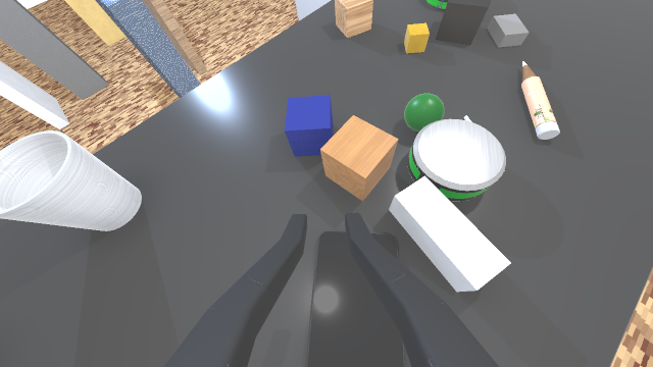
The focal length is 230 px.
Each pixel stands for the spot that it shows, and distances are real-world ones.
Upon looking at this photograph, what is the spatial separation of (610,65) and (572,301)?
1.052 feet

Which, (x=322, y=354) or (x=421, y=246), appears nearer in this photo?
(x=322, y=354)

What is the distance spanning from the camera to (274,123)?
1.004 feet

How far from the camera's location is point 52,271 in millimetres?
241

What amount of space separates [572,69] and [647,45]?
114mm

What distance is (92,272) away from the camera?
0.776 ft

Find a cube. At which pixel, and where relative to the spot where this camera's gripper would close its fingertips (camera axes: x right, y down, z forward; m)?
[358,156], offset (0.030, -0.048, 0.070)

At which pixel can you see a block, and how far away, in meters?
[447,237], 0.184 meters

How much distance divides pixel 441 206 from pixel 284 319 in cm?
17.0

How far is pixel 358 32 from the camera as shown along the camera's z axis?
0.38 m

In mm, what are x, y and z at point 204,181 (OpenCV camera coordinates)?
(-148, -2, 274)

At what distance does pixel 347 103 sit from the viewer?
1.017 ft

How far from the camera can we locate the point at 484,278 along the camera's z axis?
0.550 feet

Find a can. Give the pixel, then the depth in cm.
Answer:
[457,158], 21.6 cm

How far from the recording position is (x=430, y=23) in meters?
0.37

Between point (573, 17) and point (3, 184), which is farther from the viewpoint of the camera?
point (573, 17)

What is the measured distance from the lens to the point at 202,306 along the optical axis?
0.21 metres

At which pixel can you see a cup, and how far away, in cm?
(69, 192), 19.5 cm

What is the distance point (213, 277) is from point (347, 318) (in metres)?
0.13

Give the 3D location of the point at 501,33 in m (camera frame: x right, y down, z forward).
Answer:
(0.250, -0.215, 0.323)

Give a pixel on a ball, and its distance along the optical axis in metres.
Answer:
(423, 111), 0.243 metres

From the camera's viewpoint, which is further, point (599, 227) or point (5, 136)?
point (5, 136)

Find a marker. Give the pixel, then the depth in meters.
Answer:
(539, 105), 0.258 meters
